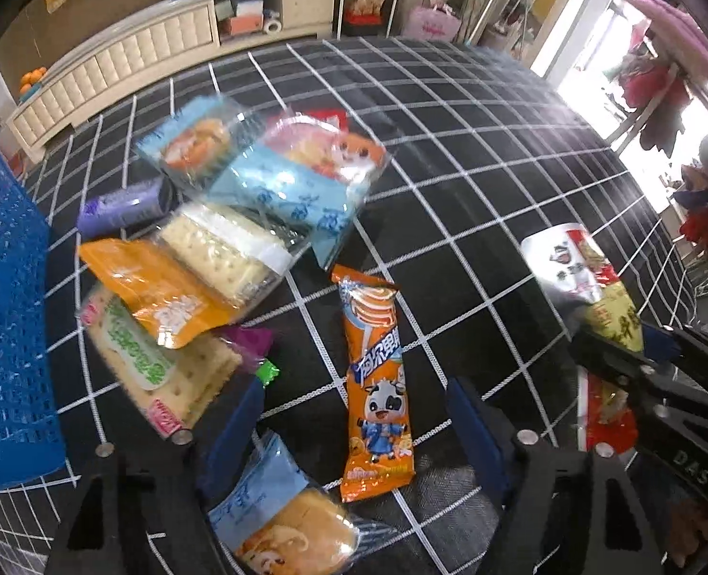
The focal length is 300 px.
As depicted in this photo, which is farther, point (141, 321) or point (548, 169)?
point (548, 169)

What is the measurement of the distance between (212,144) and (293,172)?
0.202 ft

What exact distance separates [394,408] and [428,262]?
3.49 inches

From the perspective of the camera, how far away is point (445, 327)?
156 mm

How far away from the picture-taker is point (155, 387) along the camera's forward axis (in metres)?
0.105

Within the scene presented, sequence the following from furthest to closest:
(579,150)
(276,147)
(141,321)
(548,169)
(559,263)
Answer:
(579,150) > (548,169) > (276,147) > (559,263) > (141,321)

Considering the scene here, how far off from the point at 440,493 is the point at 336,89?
0.323m

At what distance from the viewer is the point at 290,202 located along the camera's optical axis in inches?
5.38

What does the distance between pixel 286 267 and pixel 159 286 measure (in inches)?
2.42

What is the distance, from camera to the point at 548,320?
0.540 ft

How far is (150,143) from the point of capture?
145mm

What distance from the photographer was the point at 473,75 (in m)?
0.287

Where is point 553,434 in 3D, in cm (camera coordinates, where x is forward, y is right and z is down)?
(13.6, 12.6, 9.0)

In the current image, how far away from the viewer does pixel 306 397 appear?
135mm

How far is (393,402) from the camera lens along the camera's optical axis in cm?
11.9

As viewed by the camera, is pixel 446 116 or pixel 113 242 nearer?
pixel 113 242

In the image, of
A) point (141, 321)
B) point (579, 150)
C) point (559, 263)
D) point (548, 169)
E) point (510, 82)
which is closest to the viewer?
point (141, 321)

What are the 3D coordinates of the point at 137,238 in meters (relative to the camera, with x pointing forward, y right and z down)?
(0.157, -0.146, -0.035)

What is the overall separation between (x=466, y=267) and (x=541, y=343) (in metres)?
0.070

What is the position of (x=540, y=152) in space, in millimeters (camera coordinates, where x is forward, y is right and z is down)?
(236, 192, -142)

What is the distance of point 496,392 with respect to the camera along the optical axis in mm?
144

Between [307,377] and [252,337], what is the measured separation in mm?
33

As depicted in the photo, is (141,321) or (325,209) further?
(325,209)
